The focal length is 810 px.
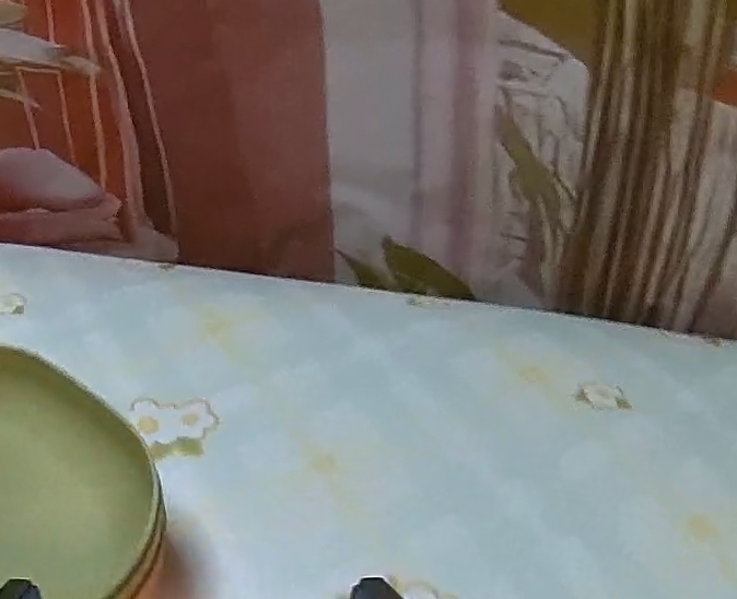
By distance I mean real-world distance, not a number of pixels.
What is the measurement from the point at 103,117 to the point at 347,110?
0.161m

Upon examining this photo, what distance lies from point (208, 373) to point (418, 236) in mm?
176

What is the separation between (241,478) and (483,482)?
0.328ft

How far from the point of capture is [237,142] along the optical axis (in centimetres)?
49.4

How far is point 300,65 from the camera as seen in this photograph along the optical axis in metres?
0.451

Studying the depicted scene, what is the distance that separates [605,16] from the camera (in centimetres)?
38.5

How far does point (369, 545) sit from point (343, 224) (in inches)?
9.88

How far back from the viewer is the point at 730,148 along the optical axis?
39.8 cm

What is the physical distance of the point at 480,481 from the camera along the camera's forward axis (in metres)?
0.328

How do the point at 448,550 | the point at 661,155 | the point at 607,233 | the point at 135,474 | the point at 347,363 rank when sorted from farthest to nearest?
the point at 607,233, the point at 661,155, the point at 347,363, the point at 448,550, the point at 135,474

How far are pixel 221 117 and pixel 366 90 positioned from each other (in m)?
0.094

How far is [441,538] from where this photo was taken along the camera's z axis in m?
0.305

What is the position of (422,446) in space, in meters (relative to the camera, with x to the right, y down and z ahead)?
(0.024, 0.061, 0.344)

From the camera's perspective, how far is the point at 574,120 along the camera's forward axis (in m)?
0.423

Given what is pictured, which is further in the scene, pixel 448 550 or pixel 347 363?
pixel 347 363

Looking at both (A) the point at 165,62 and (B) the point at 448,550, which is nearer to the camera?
(B) the point at 448,550

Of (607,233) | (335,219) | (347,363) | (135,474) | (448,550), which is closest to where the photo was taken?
(135,474)

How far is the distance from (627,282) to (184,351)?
25.9 centimetres

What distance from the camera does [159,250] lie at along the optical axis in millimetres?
561

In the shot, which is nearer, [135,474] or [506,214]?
[135,474]

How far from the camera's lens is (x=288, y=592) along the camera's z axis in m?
0.284

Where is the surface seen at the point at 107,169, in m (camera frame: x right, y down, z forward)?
(-0.171, -0.090, 0.527)

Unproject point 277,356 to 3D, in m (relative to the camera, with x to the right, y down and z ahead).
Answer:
(-0.044, 0.027, 0.392)
